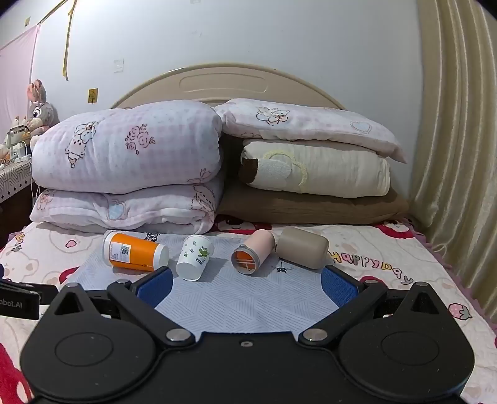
How wide does the hand have to open to take the white patterned paper cup @ (197,250)?
(A) 3.4 cm (B) 5.6 cm
Answer: B
Estimate the actual length of the white patterned paper cup @ (197,250).
(A) 9.9 cm (B) 32.5 cm (C) 17.9 cm
Answer: A
Checking: how far is the big orange cup @ (123,250) from the white patterned paper cup @ (197,250)?
(A) 15.7 cm (B) 29.4 cm
Answer: A
Which is the far one, the white patterned paper cup @ (197,250) or the brown pillow @ (249,204)?
(A) the brown pillow (B) the white patterned paper cup
Answer: A
